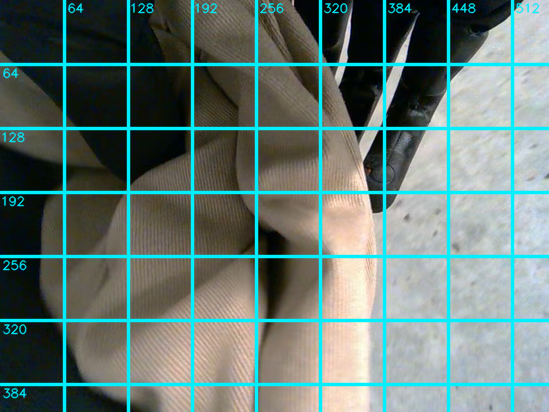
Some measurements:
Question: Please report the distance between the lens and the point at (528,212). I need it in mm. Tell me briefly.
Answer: Close to 433mm.

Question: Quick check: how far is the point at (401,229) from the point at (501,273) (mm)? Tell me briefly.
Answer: Close to 140mm.

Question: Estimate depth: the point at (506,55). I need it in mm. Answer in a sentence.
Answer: Its depth is about 427mm.

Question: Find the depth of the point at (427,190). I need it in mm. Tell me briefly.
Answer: 454mm, roughly.

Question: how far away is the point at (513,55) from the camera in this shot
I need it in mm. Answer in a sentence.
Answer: The camera is 426mm from the point at (513,55).

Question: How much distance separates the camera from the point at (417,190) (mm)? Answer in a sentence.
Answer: The depth is 456mm.

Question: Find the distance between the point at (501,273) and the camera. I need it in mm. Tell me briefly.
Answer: 444mm or so.

